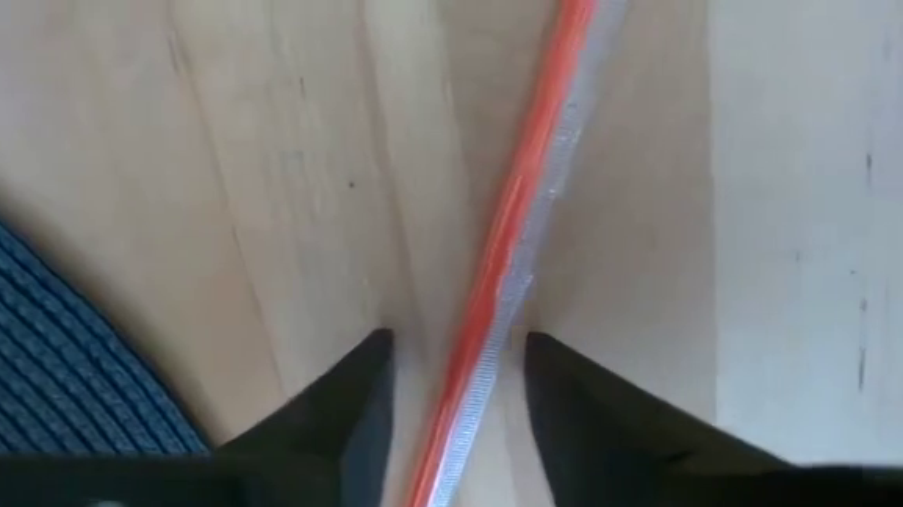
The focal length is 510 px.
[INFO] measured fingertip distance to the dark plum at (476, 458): Not found.
